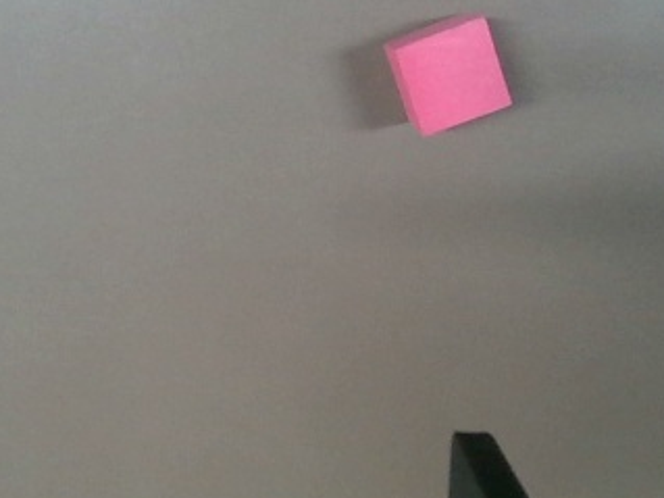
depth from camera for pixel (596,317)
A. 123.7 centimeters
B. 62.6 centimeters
B.
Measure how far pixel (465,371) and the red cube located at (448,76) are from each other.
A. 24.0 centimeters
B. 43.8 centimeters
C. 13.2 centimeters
A.
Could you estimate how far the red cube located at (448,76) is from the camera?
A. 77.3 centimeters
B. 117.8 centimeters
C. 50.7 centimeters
C.
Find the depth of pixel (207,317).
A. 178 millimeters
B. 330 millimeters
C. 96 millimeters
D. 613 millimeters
D.
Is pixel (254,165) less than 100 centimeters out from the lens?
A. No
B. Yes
B.
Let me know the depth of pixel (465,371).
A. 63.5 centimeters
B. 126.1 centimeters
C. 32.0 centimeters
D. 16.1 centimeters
A.
